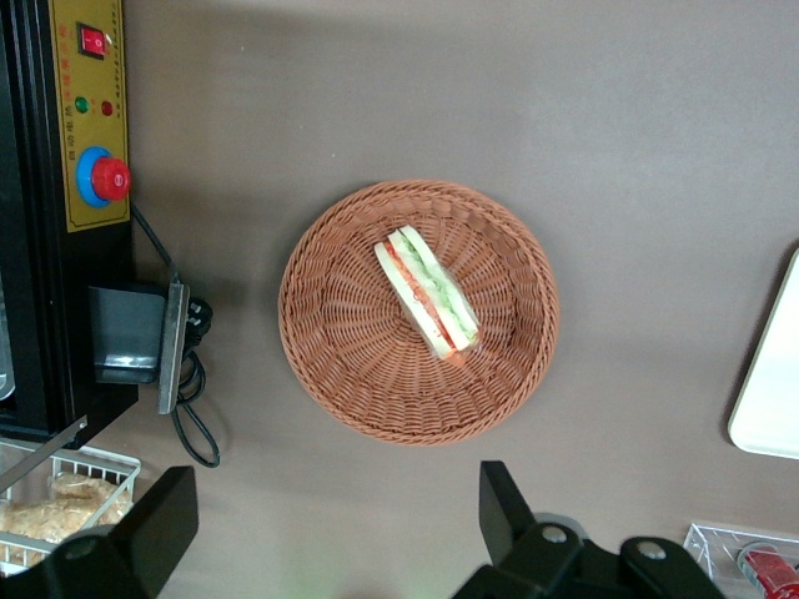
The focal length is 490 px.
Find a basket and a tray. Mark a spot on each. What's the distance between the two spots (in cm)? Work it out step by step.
Basket: pixel (337, 374), depth ≈ 56.2 cm
Tray: pixel (768, 374), depth ≈ 55.2 cm
Difference across the image ≈ 49.5 cm
Depth difference = 56.2 - 55.2 = 1.0 cm
Straight-line distance = sqrt(difference across the image^2 + depth difference^2) = sqrt(49.5^2 + 1.0^2) = 49.5 cm
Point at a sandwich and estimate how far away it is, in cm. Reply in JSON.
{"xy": [427, 292], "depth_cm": 45.8}
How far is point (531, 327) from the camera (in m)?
0.52
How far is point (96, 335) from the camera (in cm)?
50.3
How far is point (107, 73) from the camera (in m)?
0.47
